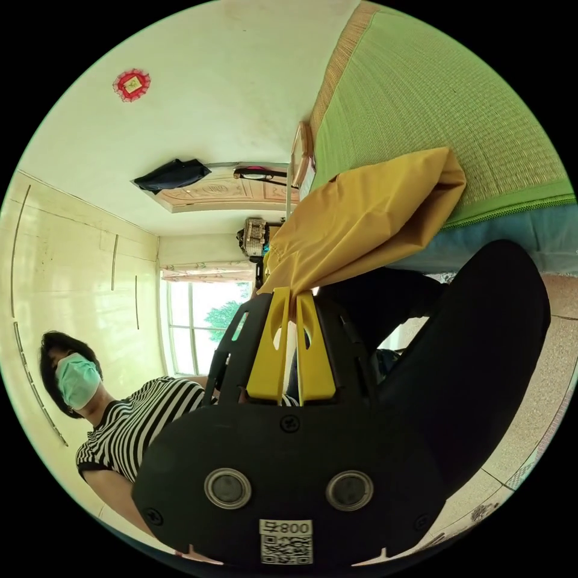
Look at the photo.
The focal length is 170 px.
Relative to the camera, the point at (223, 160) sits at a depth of 3.3 feet.
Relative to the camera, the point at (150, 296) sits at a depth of 8.3 feet.
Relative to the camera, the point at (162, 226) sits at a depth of 7.2 feet.
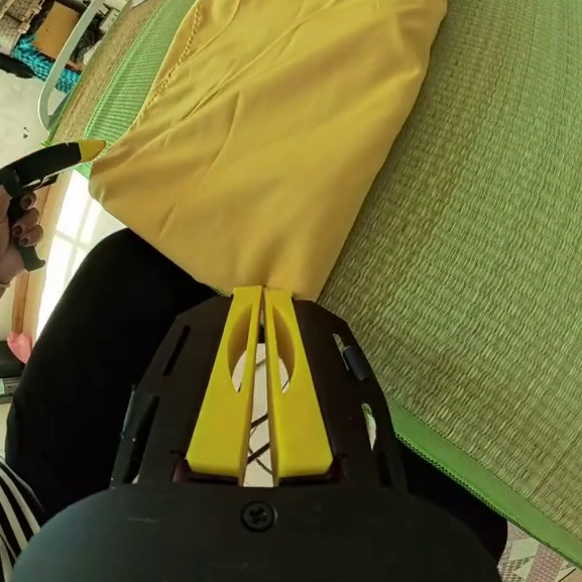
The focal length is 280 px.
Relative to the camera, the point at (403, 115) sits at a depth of 0.6 feet.
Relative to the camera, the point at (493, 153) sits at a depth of 0.5 feet.
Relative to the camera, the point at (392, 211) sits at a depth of 0.6 feet.
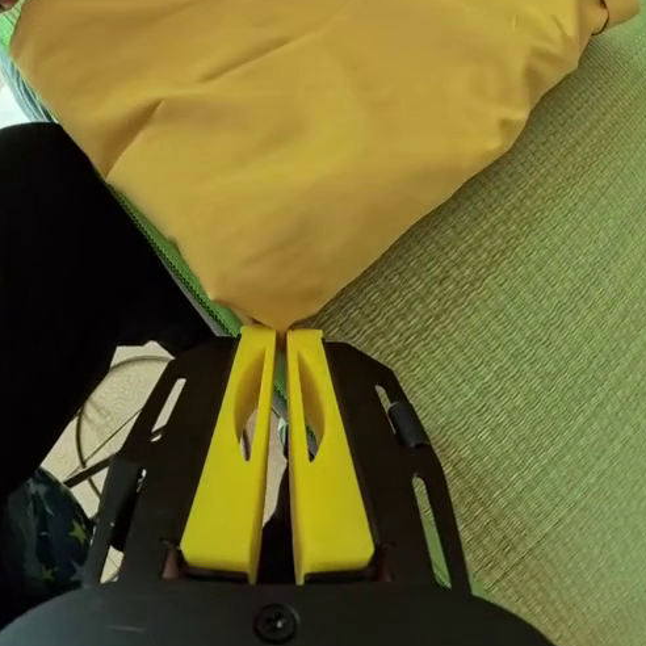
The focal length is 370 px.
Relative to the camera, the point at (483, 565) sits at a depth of 0.7 feet.
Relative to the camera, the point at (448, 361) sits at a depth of 0.7 feet.
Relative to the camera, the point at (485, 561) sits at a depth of 0.7 feet.
